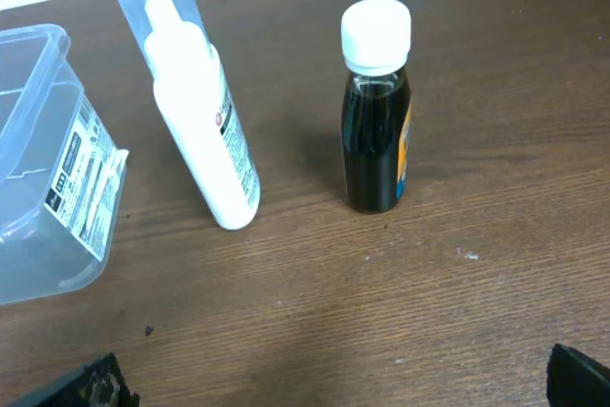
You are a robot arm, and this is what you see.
Suppose a grasp at the current spot misses the white bottle at [191, 90]. Seen from the camera, which side of the white bottle at [191, 90] did the empty grasp land on, left or right?
Right.

Would shifting the gripper slightly leftward, as seen by the camera, bring it nearer to the white bottle at [191, 90]?
Yes.

